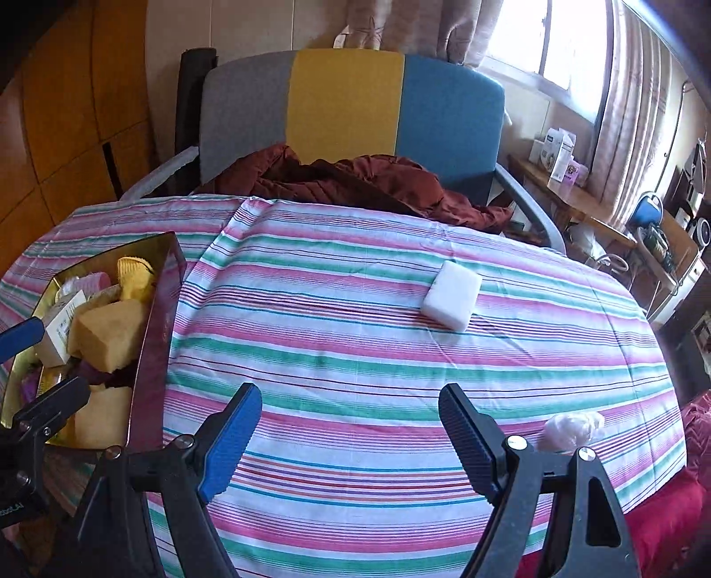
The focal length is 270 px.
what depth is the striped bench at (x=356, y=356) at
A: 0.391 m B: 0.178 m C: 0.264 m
C: 0.264 m
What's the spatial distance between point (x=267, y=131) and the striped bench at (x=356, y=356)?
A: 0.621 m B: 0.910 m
B: 0.910 m
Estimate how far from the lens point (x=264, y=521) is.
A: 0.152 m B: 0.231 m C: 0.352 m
A: 0.152 m
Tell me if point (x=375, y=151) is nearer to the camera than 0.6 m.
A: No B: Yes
A: No
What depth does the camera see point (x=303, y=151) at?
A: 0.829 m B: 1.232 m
A: 0.829 m
